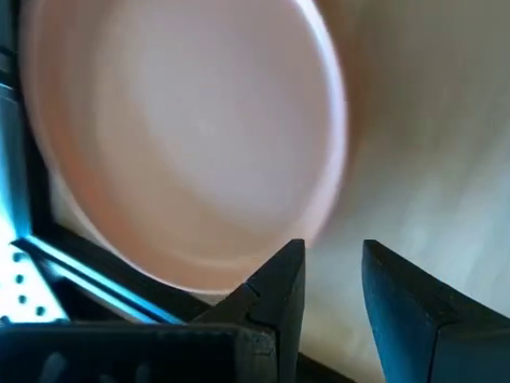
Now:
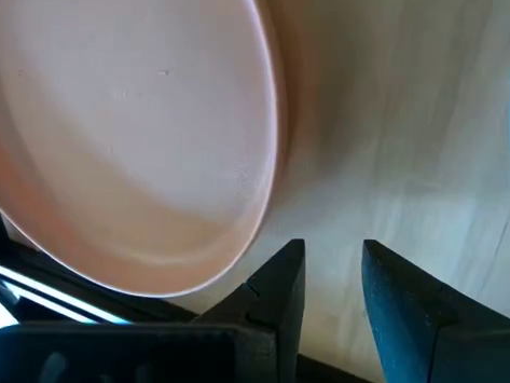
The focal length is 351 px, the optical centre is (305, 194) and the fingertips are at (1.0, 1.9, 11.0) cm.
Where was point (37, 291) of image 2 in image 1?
[78, 272]
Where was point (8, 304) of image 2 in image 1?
[47, 281]
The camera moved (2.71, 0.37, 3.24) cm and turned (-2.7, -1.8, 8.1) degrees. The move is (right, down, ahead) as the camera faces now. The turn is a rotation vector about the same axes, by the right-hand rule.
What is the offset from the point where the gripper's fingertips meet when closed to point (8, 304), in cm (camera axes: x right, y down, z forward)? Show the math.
In image 1: (47, 281)
Lens distortion: small
Corrected for the turn = (47, 281) rotated by (2.7, 1.8, -8.1) degrees = (80, 295)
Parallax in x = 80 − 8 = 72 px
Pixels from centre = 80 − 305 = -225 px
Depth = (focal length × move right − pixels from centre × move ahead) ÷ parallax = (351 × 2.71 − (-225) × 3.24) ÷ 72 = (951.21 − (-729)) ÷ 72 = 1680.21 ÷ 72 = 23.3 cm
Right of the camera ≈ -20.1 cm
Down from the camera ≈ 7.4 cm
From the fingertips = (right, down, depth) − fingertips = (-20.1, 7.4, 23.3) − (1.0, 1.9, 11.0) = (-21.1, 5.5, 12.3) cm
Between the fingers? no
